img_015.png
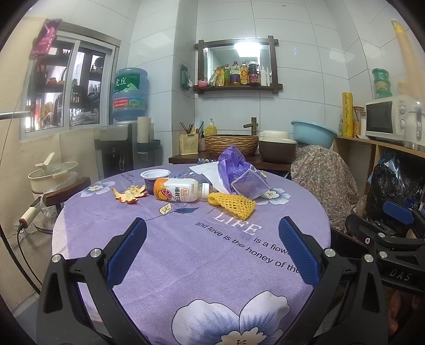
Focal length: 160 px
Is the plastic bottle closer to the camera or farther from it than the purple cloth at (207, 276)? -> farther
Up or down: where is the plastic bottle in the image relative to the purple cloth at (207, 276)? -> up
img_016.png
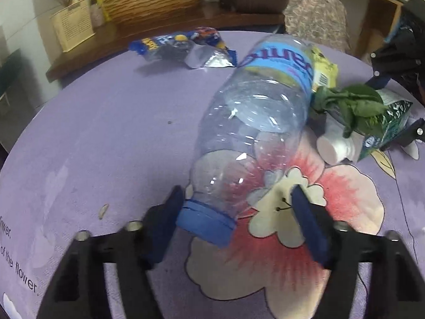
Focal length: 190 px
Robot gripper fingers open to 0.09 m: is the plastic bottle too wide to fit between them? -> no
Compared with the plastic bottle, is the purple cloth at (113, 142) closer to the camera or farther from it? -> farther
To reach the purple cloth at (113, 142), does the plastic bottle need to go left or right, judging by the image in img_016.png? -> left
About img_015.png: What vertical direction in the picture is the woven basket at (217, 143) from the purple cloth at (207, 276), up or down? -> up
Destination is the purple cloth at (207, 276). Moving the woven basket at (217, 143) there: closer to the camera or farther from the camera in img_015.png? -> closer
